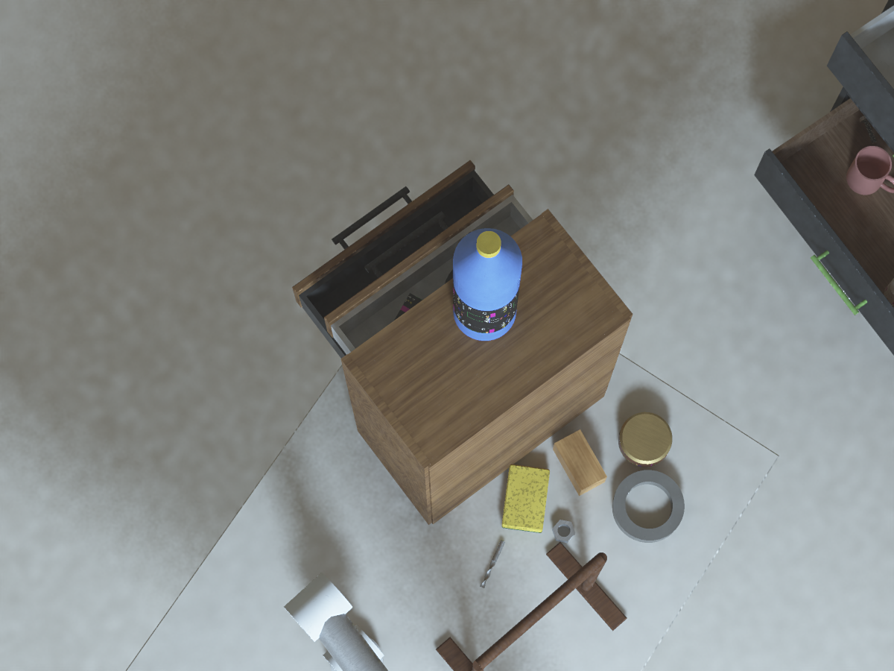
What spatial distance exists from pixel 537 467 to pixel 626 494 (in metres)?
0.149

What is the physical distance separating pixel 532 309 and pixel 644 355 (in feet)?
4.221

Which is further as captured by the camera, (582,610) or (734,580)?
(734,580)

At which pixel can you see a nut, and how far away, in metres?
[565,524], 3.037 metres

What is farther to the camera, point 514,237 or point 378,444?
point 378,444

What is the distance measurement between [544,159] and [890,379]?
844mm

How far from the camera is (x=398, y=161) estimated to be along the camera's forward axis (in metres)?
4.001

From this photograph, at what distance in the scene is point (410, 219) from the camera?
2804mm

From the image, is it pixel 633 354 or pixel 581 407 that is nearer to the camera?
pixel 581 407

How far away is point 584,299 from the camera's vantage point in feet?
8.676

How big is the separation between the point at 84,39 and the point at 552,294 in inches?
70.63

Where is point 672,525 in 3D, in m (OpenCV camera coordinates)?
(0.358, 0.303, 3.028)

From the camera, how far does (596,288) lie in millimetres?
2648

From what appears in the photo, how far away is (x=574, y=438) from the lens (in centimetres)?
303.8

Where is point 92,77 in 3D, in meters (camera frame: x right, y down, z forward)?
(-0.755, -0.547, 4.051)

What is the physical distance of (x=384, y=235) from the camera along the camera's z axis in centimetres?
279.8

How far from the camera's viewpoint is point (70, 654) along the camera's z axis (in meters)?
3.743

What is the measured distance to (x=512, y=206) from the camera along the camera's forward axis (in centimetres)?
272.6
